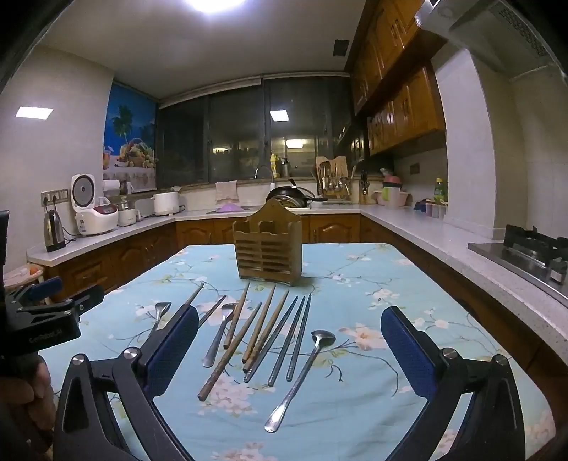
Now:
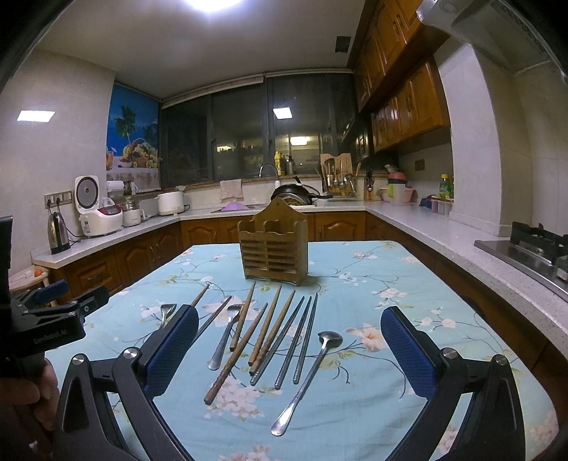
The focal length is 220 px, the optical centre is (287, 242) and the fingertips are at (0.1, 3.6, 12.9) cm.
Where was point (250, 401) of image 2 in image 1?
[244, 398]
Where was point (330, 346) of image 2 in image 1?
[323, 344]
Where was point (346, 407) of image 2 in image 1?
[339, 405]
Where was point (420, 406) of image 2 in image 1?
[415, 405]
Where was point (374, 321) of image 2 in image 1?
[367, 321]
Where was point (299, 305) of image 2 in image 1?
[293, 305]
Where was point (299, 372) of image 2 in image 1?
[292, 369]
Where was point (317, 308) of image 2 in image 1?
[310, 308]
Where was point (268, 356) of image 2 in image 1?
[261, 354]
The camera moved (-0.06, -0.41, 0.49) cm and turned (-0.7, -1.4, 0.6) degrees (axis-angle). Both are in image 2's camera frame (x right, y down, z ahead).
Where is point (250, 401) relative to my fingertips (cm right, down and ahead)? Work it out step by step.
Same point in image 1: (244, 398)
Lens distortion: too large to triangulate
Depth by eye: about 18.4 cm
Right of the camera: about -3.9 cm
Down from the camera: about 16.8 cm
From the fingertips = (right, down, depth) - fingertips = (-3.9, 16.8, 18.4) - (0.1, 3.6, 12.9) = (-4.0, 13.2, 5.5) cm
Between the fingers? no
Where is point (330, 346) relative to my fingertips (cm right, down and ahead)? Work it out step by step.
Same point in image 1: (323, 344)
Lens distortion: small
Without the rotation = (323, 344) rotated by (0.7, 1.4, -0.6) degrees = (329, 341)
Parallax in y = 341 - 346 = -5 px, too small to triangulate
Depth by eye: about 26.7 cm
Right of the camera: about 5.7 cm
Down from the camera: about 13.9 cm
From the fingertips = (right, down, depth) - fingertips = (5.7, 13.9, 26.7) - (0.1, 3.6, 12.9) = (5.6, 10.3, 13.8) cm
Between the fingers? no
